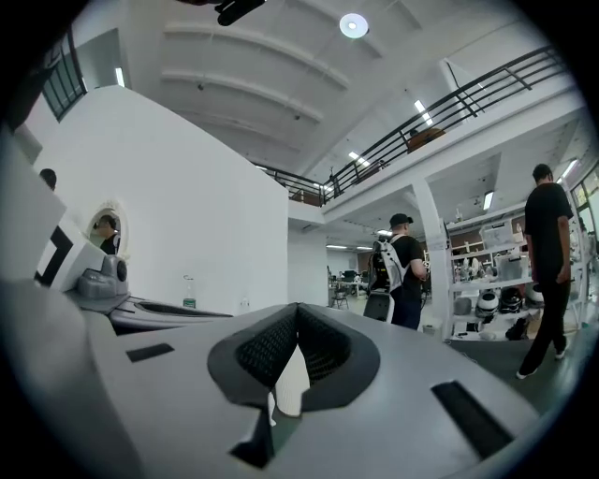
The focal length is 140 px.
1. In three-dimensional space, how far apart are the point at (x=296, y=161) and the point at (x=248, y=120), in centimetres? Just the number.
249.7
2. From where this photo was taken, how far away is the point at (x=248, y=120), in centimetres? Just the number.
377.5
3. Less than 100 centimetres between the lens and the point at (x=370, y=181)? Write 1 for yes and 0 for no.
0
